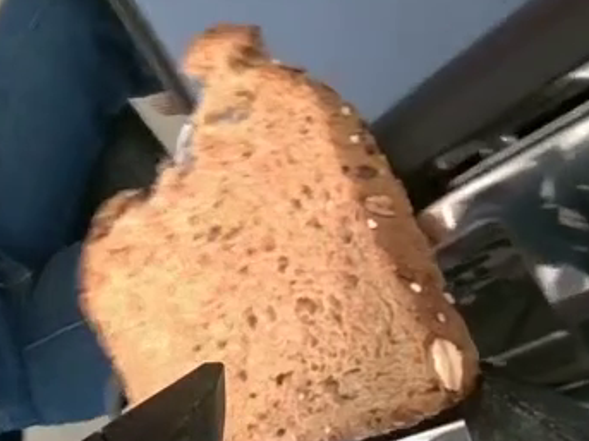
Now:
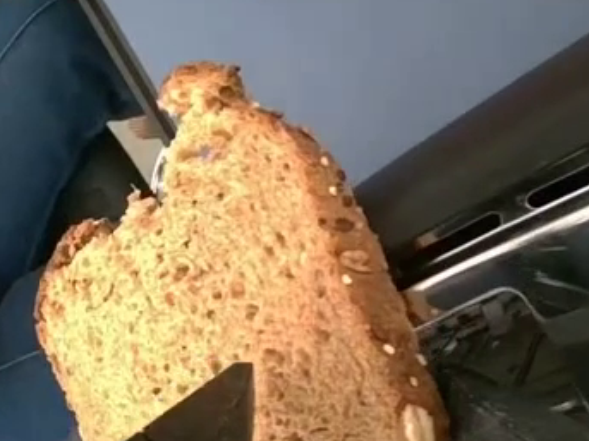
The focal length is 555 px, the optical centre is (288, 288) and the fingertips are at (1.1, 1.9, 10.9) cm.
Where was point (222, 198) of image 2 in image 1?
[249, 156]
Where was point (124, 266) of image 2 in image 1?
[160, 232]
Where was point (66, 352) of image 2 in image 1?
[109, 319]
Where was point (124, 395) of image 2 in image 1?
[167, 355]
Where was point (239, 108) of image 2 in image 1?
[261, 67]
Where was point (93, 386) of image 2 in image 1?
[138, 350]
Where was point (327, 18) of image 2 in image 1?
out of view
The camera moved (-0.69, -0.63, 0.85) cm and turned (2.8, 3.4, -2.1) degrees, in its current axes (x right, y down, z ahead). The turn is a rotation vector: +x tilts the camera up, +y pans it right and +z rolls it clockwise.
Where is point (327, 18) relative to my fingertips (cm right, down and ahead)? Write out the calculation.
Same point in image 1: out of view, so can't triangulate
Estimated depth ≈ 27.3 cm
Right of the camera = (x - centre x) · depth / focal length = (327 - 288) · 27.3 / 555 = 1.9 cm
Down from the camera = (y - centre y) · depth / focal length = (18 - 288) · 27.3 / 555 = -13.3 cm
Offset = (right, down, depth) - fingertips = (1.9, -13.3, 27.3) - (1.1, 1.9, 10.9) = (0.8, -15.2, 16.4) cm
Is that point where the fingertips would close? no
